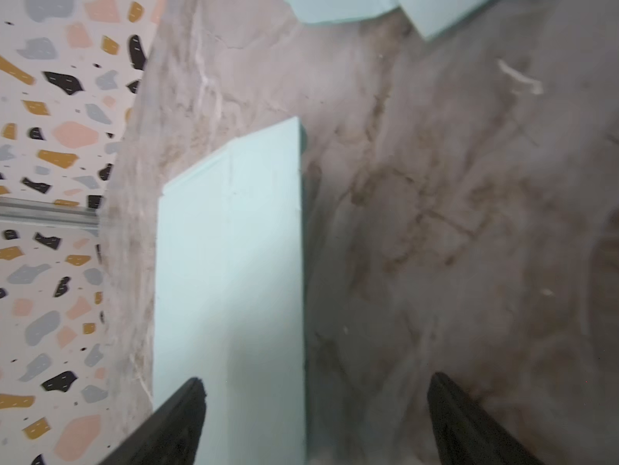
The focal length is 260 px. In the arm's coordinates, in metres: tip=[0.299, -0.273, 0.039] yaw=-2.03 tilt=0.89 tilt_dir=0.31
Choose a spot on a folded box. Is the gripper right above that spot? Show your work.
Folded box: at (230, 262)
Spot straight below the gripper: (360, 372)
Gap right in the picture ≈ -0.036 m
Gap up in the picture ≈ 0.047 m
Picture right, in the arm's axes = (cos(yaw), sin(yaw)) = (cos(-2.03), sin(-2.03)) = (-0.443, -0.896)
Picture up, in the arm's axes = (-sin(yaw), cos(yaw)) = (0.896, -0.443)
Move = gap right * picture right + gap up * picture up = -0.036 * (-0.443, -0.896) + 0.047 * (0.896, -0.443) = (0.058, 0.011) m
Goal = tip + move = (0.299, -0.273) + (0.058, 0.011) = (0.357, -0.262) m
Distance to move = sqrt(0.058^2 + 0.011^2) = 0.059 m
Lined up (within 0.02 m)? 0.059 >= 0.02, so no
